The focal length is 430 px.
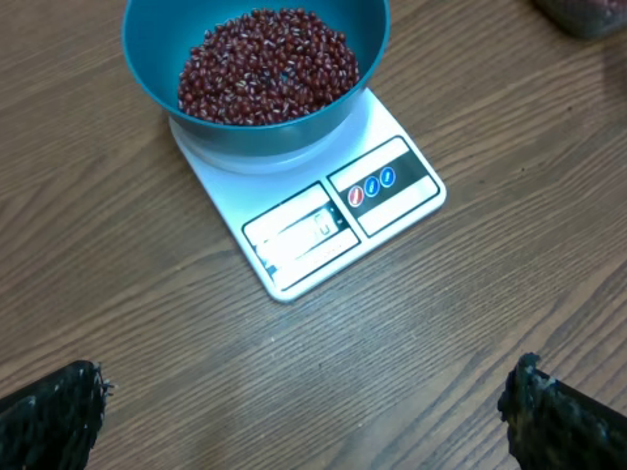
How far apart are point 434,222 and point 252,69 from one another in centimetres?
17.8

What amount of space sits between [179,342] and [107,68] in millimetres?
260

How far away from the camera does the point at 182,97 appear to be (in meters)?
0.308

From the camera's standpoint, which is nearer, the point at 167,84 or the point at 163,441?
the point at 163,441

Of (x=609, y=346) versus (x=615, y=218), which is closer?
(x=609, y=346)

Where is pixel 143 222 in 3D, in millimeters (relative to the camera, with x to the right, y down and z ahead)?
(-132, -10, 327)

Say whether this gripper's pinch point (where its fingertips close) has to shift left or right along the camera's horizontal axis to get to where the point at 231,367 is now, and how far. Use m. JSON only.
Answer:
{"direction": "left", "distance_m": 0.054}

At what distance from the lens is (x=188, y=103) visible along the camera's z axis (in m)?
0.306

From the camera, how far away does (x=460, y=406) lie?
0.278m

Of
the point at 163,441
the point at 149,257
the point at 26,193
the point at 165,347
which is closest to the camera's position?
the point at 163,441

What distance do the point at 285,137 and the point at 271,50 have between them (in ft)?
0.350

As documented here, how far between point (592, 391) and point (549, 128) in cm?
20.6

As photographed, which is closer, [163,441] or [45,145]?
[163,441]

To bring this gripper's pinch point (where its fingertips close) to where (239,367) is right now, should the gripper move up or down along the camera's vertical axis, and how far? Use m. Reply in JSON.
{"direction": "down", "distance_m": 0.056}

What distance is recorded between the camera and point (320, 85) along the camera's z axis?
0.308 m

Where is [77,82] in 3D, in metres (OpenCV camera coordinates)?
(-0.211, -0.136, 0.376)

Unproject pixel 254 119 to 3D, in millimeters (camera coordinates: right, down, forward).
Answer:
(-42, -81, 299)

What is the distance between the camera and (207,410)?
0.279 metres

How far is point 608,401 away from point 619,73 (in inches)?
10.96

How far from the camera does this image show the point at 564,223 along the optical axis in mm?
322

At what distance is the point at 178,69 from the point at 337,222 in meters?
0.163

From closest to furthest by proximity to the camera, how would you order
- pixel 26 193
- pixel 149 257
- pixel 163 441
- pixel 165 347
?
pixel 163 441 → pixel 165 347 → pixel 149 257 → pixel 26 193

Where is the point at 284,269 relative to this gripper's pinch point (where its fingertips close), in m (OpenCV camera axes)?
(-0.019, -0.010, 0.200)

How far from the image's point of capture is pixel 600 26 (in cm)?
36.0

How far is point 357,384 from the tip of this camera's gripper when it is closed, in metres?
0.202

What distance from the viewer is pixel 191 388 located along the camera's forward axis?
284mm

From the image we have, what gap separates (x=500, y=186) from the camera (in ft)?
1.097
